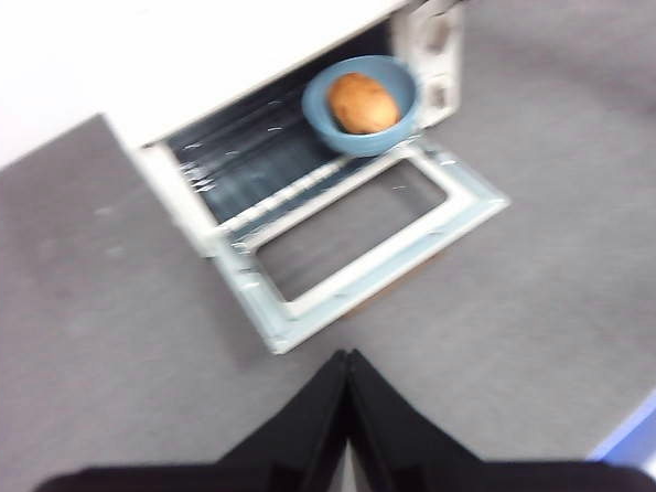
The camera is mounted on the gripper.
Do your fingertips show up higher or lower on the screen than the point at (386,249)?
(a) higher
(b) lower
b
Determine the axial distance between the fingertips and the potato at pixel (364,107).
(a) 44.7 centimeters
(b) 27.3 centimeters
a
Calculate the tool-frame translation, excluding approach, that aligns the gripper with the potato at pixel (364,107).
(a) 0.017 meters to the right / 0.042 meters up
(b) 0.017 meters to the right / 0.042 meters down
a
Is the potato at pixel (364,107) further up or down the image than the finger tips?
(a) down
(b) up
b
